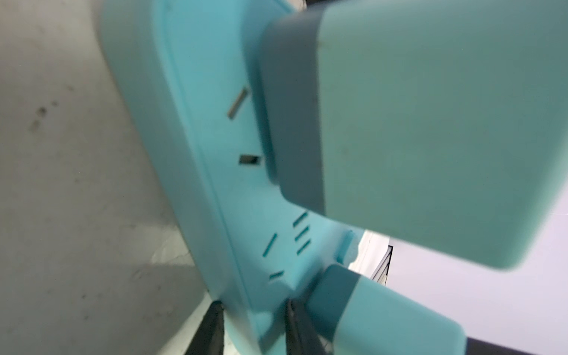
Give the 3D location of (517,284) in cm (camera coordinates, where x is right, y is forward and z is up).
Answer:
(50.3, 61.2, -21.7)

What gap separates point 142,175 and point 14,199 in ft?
0.093

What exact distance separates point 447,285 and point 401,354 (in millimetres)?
719

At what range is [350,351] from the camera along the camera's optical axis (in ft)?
0.275

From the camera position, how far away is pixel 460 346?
3.24 inches

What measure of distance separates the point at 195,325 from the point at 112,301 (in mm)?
42

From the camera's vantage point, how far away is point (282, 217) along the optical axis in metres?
0.078

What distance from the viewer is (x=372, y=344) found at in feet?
0.267

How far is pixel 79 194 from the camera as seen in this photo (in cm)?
5.7

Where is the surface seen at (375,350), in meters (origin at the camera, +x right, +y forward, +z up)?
(0.027, 0.080, -0.049)

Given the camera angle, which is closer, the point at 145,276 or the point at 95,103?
the point at 95,103

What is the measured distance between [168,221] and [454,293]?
2.546 feet

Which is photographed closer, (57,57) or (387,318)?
(57,57)

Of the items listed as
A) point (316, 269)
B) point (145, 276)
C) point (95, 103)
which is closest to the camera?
point (95, 103)

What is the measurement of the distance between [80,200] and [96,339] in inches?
1.55

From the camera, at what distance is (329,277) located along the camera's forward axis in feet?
0.337

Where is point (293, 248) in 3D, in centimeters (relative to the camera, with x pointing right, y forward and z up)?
(0.2, 8.6, -2.2)

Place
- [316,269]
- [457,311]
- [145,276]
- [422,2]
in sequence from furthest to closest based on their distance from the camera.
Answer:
[457,311] > [316,269] > [145,276] > [422,2]

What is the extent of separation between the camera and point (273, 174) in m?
0.069

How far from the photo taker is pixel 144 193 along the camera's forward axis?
0.072 m

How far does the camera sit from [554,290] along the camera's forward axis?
587 millimetres

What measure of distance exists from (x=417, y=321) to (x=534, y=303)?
0.741 m
